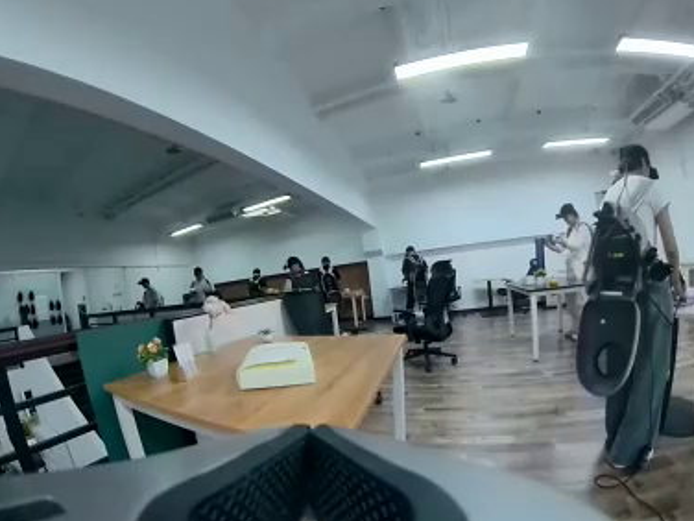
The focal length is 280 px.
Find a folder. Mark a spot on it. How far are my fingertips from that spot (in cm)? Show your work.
Where the fingertips would meet: pixel (300, 418), depth ≈ 10.7 cm
Folder: pixel (275, 364), depth ≈ 84.8 cm
Forward = object depth - fingertip depth = 84.8 - 10.7 = 74.1 cm
Right of the fingertips ≈ -12.2 cm
Down from the fingertips ≈ 18.9 cm
Distance = sqrt(forward^2 + right^2 + down^2) = sqrt(74.1^2 + (-12.2)^2 + 18.9^2) = 77.4 cm
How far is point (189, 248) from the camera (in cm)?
679.0
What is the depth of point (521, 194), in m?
4.68
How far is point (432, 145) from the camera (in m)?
4.55
